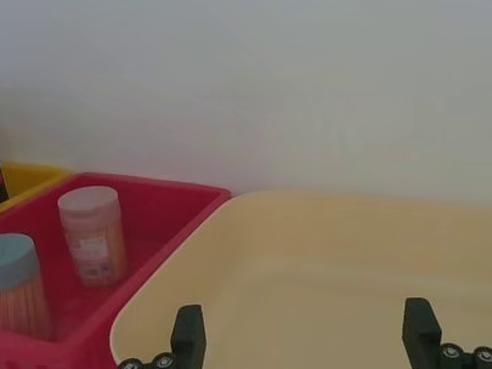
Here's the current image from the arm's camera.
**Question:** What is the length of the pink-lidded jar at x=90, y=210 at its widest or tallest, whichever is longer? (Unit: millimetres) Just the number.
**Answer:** 88

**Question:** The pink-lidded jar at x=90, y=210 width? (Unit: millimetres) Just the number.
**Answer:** 45

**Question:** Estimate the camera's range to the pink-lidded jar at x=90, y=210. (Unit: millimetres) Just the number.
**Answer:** 391

